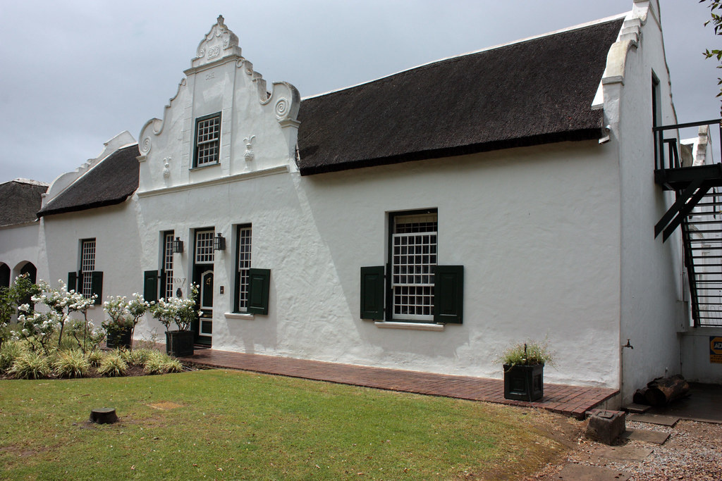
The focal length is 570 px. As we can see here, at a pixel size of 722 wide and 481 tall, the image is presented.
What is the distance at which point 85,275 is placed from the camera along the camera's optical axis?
59.1ft

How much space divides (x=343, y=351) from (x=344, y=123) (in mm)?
5082

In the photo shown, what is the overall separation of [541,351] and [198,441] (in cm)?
522

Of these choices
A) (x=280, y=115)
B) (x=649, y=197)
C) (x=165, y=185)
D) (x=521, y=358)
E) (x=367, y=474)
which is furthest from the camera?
(x=165, y=185)

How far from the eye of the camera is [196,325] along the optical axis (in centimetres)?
1469

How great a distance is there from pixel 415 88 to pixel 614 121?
4.91m

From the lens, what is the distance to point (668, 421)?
7.85m

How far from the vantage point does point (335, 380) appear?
31.1 feet

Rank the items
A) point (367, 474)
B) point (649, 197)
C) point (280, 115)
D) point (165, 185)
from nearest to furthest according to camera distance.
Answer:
point (367, 474)
point (649, 197)
point (280, 115)
point (165, 185)

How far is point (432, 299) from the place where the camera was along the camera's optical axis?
10711 millimetres

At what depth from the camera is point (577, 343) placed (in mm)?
8922

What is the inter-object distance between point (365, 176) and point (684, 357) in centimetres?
785

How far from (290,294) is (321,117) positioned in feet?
14.5

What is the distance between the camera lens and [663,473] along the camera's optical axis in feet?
18.6

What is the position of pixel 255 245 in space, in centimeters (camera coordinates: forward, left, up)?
(1336, 247, -12)

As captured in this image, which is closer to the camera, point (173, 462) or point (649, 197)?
point (173, 462)

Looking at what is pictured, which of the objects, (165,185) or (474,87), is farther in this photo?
(165,185)

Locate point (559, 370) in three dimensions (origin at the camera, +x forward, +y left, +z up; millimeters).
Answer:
(9078, -3159, -2076)

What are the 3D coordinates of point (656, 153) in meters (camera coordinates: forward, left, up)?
(11.22, -5.82, 1.71)

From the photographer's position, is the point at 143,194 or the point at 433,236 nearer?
the point at 433,236

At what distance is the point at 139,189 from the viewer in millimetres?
16344

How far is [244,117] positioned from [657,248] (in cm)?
964

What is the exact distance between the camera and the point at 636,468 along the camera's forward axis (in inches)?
227
